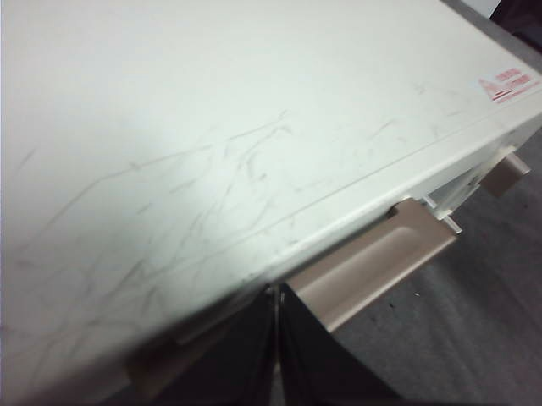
Input: What's the left-right separation from the fingertips to the handle in cm? Use signs: + is right.
Output: +3.6
Input: how far forward along the approach axis is the handle relative to the finger tips
Report lengths in cm.
Output: 2.8
